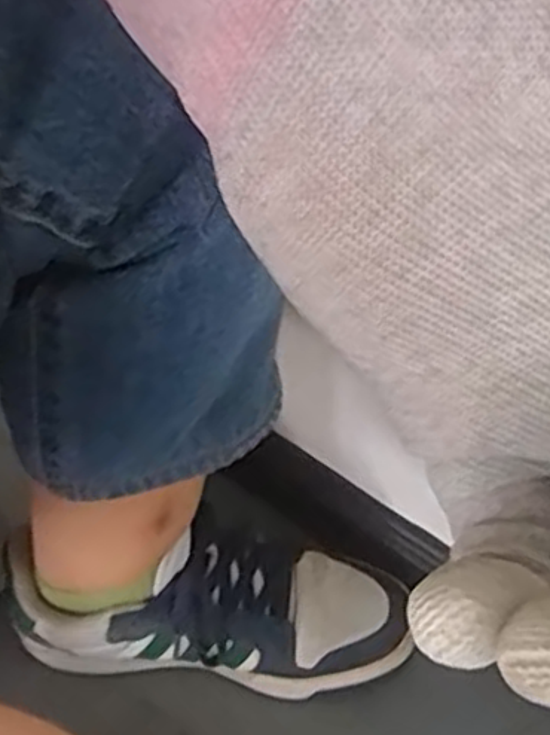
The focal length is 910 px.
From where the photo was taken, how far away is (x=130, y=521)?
0.476 metres

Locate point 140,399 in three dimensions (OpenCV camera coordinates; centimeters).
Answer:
(-5.1, 1.4, 35.9)

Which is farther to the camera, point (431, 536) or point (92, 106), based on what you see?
point (431, 536)

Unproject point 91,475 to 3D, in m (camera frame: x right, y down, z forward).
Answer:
(-0.080, 0.049, 0.407)

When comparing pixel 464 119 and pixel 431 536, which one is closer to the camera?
pixel 464 119

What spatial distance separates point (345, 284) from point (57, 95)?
16.4 cm

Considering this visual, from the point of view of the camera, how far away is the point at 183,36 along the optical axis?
0.429ft

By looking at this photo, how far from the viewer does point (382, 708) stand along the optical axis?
54.3cm

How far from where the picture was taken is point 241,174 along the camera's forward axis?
0.425ft

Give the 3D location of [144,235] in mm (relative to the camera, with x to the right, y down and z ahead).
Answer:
(-39, -39, 295)

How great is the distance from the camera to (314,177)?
12.4 centimetres

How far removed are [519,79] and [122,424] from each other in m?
0.288

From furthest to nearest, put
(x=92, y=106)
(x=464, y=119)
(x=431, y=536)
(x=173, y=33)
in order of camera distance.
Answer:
(x=431, y=536), (x=92, y=106), (x=173, y=33), (x=464, y=119)

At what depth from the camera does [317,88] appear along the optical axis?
0.118 meters

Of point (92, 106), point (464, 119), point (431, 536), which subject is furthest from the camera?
point (431, 536)

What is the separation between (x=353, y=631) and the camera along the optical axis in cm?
53.1

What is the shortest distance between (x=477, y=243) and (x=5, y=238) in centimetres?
20.4

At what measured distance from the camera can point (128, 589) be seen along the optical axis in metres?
0.507

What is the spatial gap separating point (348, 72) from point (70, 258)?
20.4 cm

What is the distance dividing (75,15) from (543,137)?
0.185 metres

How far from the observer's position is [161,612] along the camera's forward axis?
1.642ft

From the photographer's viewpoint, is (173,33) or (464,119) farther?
(173,33)

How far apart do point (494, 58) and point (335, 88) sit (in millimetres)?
21
